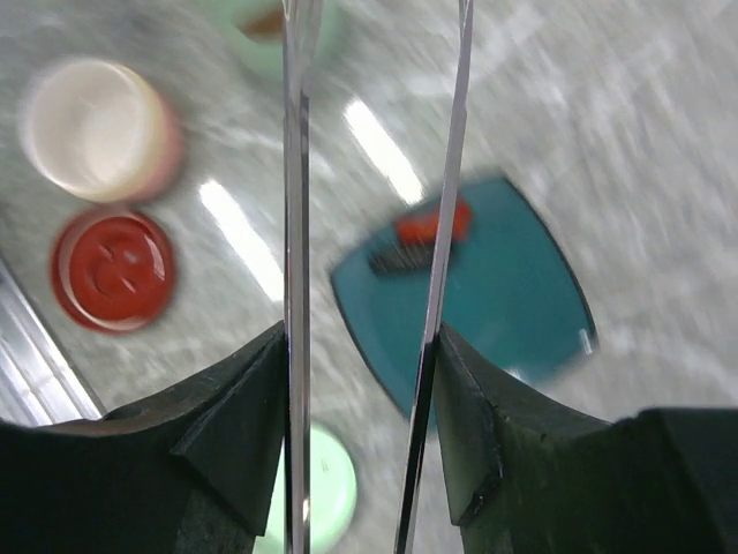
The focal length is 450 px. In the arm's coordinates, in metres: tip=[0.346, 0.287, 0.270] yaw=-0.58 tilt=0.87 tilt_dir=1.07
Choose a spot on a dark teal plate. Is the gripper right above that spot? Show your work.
Dark teal plate: pixel (516, 302)
Where the gripper would land: (400, 294)
Error right in the picture ≈ 0.098 m
Error up in the picture ≈ -0.007 m
Picture right, in the arm's axes = (cos(yaw), sin(yaw)) = (cos(-0.58), sin(-0.58)) = (0.836, -0.548)
Picture up, in the arm's axes = (-sin(yaw), cos(yaw)) = (0.548, 0.836)
Move = error right × picture right + error up × picture up = 0.098 × (0.836, -0.548) + (-0.007) × (0.548, 0.836) = (0.078, -0.060) m
New position = tip + move = (0.346, 0.287) + (0.078, -0.060) = (0.424, 0.227) m
Length of the move = √(0.078² + (-0.060)²) = 0.098 m
Lined up (within 0.02 m)? 0.098 ≥ 0.02, so no
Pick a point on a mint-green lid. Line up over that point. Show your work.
Mint-green lid: pixel (331, 468)
Where the gripper would land: (400, 294)
Error right in the picture ≈ -0.062 m
Error up in the picture ≈ -0.157 m
Picture right, in the arm's axes = (cos(yaw), sin(yaw)) = (cos(-0.58), sin(-0.58)) = (0.836, -0.548)
Picture up, in the arm's axes = (-sin(yaw), cos(yaw)) = (0.548, 0.836)
Move = error right × picture right + error up × picture up = -0.062 × (0.836, -0.548) + (-0.157) × (0.548, 0.836) = (-0.138, -0.097) m
New position = tip + move = (0.346, 0.287) + (-0.138, -0.097) = (0.208, 0.190) m
Length of the move = √((-0.138)² + (-0.097)²) = 0.169 m
Lined up already (within 0.02 m)? 0.169 ≥ 0.02, so no
